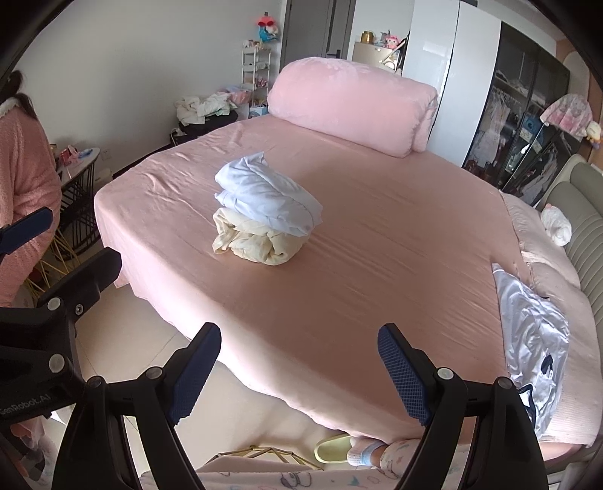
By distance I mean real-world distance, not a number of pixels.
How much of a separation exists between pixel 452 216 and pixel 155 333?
1.18m

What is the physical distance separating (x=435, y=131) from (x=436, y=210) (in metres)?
1.55

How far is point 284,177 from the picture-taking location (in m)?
0.39

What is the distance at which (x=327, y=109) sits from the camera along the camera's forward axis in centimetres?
87.5

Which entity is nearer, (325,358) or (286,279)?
(325,358)

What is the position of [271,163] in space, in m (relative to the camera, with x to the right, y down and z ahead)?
(-0.096, -0.310, 0.688)

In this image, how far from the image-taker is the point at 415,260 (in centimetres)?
45.6

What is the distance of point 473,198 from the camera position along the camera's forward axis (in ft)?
2.44

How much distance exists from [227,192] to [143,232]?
25.3 cm

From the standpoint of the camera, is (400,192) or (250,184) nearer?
(250,184)

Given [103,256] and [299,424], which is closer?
[103,256]

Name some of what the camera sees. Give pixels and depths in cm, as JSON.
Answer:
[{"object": "pale tiled floor", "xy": [113, 320], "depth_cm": 77.8}]

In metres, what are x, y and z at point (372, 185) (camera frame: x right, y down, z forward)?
(0.218, -0.231, 0.656)

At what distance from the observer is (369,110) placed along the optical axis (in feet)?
2.61

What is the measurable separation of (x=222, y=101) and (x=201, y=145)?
4.411ft

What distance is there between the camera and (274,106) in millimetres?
995

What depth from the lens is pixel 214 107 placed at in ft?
5.34

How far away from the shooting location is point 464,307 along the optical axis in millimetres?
379
